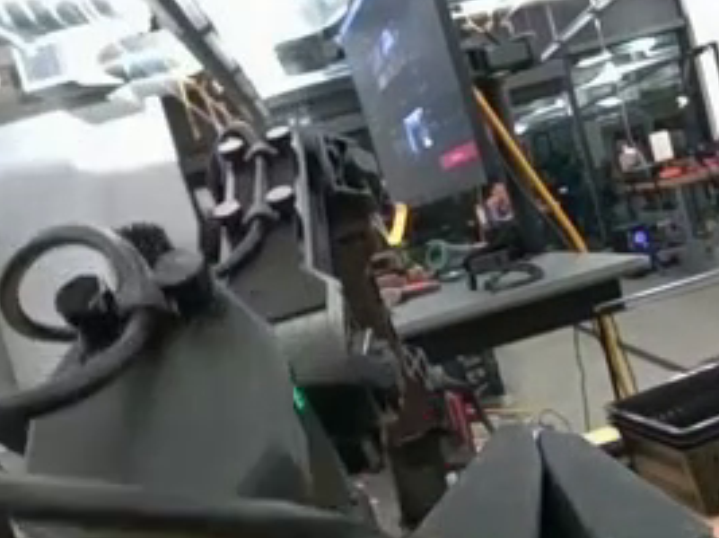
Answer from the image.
Along the camera's viewing axis, pixel (696, 14) is 4.60 metres out.
Looking through the camera, pixel (117, 108) is about 4.75 metres away.
The Euclidean distance from pixel (399, 65) to pixel (556, 125) measures 3.57 metres.
From the camera's viewpoint, the closer of pixel (499, 305) and pixel (556, 125) is pixel (499, 305).
The scene depth at pixel (292, 41) is 4.29 metres.
